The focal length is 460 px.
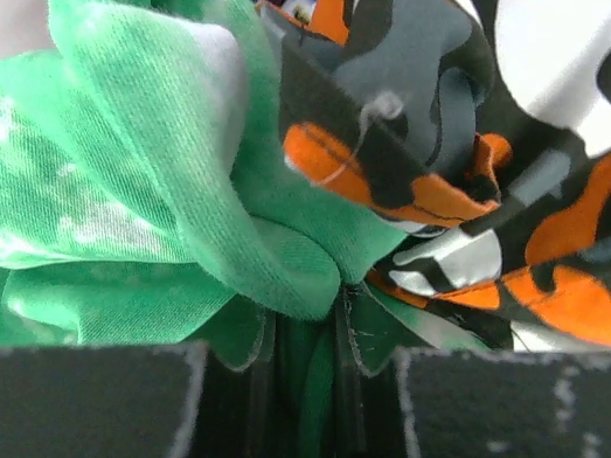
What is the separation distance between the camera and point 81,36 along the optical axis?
75mm

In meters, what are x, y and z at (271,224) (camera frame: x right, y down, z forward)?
(-0.008, -0.001, 0.103)

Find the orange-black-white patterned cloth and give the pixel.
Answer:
(522,164)

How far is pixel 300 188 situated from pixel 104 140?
42 millimetres

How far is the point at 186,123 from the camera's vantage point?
0.081 meters

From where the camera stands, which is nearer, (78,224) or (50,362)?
(50,362)

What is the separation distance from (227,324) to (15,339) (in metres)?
0.075

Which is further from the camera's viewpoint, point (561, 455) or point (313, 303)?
point (313, 303)

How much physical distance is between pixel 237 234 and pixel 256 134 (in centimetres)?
2.8

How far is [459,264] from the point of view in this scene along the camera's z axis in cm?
13.2

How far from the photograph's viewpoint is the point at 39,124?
92 mm

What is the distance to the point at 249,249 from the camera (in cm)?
8.7

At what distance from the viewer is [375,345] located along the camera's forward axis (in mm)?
79

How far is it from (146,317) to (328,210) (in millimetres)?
49

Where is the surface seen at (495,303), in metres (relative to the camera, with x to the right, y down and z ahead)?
(0.055, 0.021, 0.131)

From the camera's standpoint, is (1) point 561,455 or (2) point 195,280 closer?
(1) point 561,455

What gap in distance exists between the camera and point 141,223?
95mm

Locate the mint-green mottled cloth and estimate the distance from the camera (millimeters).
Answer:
(113, 187), 89 millimeters

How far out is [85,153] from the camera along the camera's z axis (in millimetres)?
88
